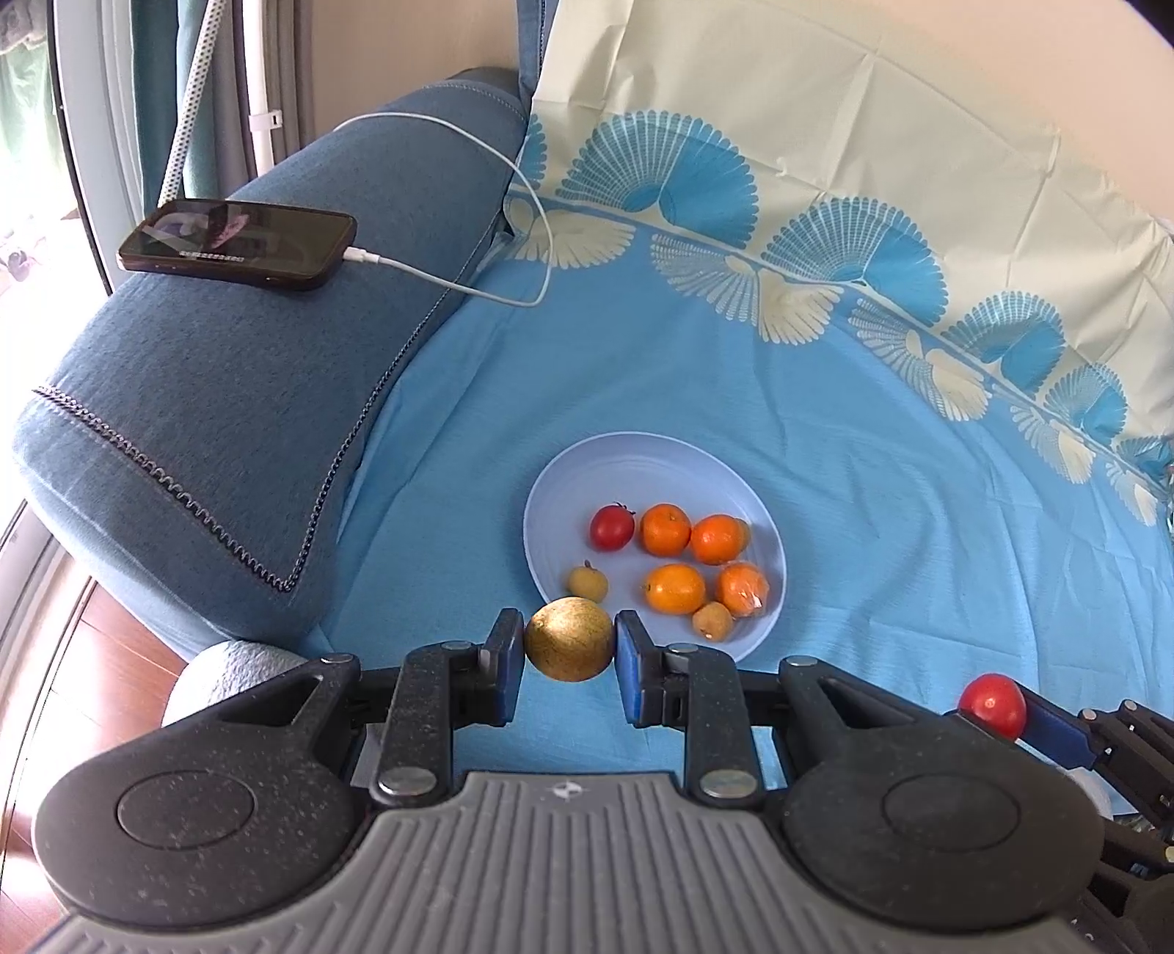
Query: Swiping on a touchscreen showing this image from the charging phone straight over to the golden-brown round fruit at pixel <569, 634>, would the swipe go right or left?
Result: Right.
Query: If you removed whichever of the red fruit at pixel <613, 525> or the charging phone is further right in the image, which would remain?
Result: The charging phone.
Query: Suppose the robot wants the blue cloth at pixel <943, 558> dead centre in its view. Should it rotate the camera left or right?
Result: Right.
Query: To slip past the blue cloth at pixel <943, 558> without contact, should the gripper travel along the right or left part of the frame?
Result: Left.
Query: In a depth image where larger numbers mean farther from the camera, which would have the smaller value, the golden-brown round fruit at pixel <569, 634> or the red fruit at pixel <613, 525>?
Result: The golden-brown round fruit.
